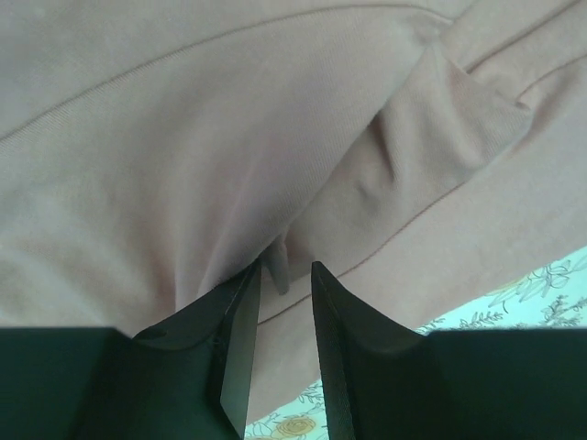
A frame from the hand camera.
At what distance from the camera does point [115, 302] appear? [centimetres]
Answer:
The camera is 15.3 centimetres from point [115, 302].
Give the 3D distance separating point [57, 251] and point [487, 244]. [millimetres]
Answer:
My estimate is 184 millimetres.
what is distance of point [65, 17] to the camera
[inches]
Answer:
About 3.5 inches from the camera.
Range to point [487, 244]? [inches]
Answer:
About 6.6 inches from the camera.
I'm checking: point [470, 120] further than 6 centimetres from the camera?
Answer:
yes
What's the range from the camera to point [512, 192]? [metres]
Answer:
0.151 metres from the camera.
